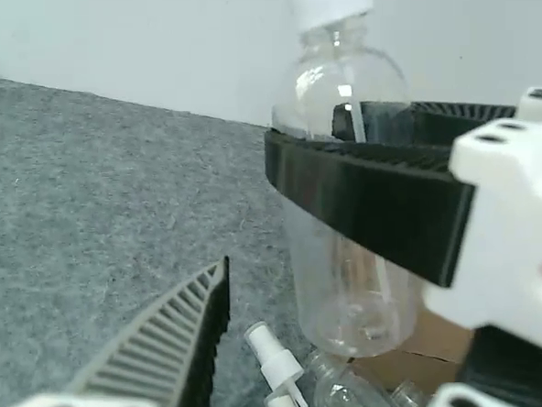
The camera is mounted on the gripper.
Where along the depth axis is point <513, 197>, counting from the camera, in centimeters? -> approximately 6.8 cm
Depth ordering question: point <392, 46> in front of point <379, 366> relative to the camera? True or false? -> false
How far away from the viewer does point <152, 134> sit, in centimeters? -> approximately 43.3 cm
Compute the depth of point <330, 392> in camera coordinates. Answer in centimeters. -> approximately 26.3 cm
